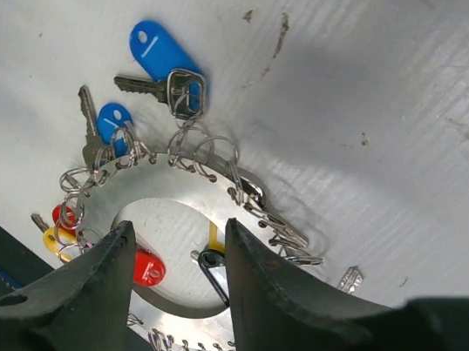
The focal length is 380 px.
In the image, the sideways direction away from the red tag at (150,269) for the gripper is right.
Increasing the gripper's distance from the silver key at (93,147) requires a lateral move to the right.
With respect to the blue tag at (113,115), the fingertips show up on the right side of the frame.
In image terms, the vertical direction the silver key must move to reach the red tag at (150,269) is down.
